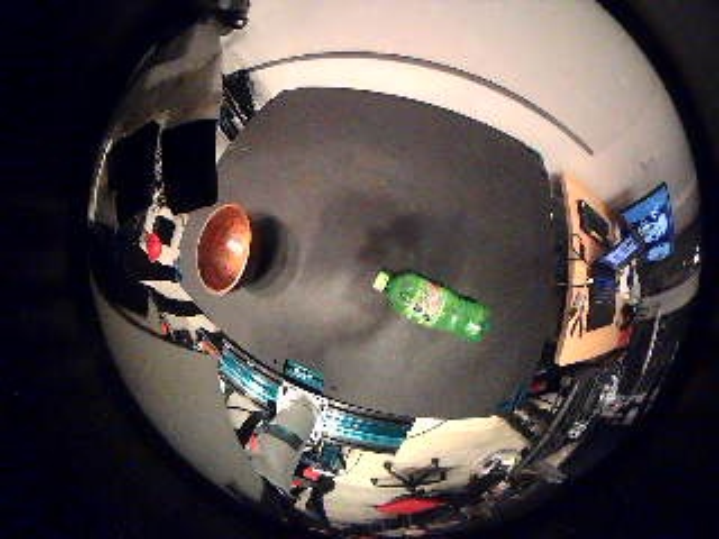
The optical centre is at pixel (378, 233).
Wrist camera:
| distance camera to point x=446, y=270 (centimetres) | 34.1 |
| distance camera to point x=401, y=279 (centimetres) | 15.9 |
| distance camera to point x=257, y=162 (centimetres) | 41.0 |
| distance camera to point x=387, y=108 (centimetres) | 51.0 |
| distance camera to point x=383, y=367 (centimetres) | 27.1 |
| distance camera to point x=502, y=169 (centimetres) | 44.7 |
